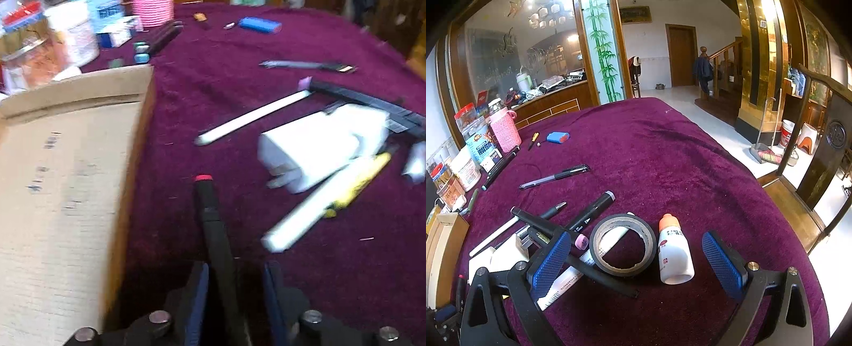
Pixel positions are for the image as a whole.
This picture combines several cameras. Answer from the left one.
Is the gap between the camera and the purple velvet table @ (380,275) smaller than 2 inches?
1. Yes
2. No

2

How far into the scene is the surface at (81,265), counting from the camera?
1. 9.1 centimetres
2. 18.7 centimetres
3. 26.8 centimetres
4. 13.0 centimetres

4

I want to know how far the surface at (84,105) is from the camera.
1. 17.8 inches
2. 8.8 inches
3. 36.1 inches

2

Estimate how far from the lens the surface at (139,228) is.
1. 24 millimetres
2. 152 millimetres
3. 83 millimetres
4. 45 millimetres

2

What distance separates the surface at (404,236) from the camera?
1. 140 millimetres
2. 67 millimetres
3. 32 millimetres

1

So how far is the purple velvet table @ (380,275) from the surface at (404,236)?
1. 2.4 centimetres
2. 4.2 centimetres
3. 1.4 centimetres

2

